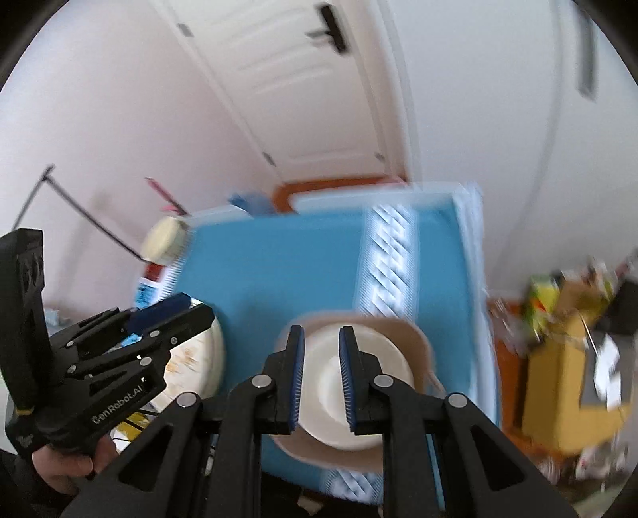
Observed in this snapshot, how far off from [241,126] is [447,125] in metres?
1.294

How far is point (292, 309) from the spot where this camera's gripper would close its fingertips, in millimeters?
199

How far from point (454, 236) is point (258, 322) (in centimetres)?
29.2

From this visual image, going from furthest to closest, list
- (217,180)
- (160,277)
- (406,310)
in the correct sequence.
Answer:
(217,180) → (160,277) → (406,310)

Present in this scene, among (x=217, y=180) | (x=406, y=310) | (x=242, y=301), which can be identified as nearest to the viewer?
(x=406, y=310)

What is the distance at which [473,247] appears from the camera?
23.8 centimetres

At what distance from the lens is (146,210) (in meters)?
0.826

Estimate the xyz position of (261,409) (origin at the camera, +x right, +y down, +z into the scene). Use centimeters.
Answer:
(-1.8, 4.3, 6.7)

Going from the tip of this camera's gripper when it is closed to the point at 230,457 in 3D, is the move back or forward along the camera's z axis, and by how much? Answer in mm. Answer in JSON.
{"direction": "back", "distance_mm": 84}

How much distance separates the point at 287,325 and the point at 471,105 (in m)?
0.456

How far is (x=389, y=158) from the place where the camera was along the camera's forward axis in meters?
1.293

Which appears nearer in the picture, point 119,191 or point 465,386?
point 465,386

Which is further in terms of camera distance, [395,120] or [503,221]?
[395,120]

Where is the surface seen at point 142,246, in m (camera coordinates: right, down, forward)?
(-0.749, -0.111, 0.838)

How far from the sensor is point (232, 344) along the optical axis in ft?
1.075

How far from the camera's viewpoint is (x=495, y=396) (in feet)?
0.526

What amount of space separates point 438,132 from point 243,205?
3.051ft

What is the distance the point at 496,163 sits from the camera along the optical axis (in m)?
0.359

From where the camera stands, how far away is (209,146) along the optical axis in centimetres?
107.1

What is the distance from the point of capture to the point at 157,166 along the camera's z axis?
0.824 m

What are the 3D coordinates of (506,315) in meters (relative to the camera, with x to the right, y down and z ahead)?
(0.731, 0.169, 0.737)

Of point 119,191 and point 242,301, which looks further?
point 119,191

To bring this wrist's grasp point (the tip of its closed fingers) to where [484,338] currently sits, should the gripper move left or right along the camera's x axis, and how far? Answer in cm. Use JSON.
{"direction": "right", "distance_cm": 16.1}

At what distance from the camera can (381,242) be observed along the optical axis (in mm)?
326

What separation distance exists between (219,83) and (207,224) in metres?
1.086

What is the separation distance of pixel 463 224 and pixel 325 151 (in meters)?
1.294

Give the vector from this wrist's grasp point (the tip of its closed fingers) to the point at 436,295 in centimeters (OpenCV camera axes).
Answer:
(13.8, -0.8, 13.5)
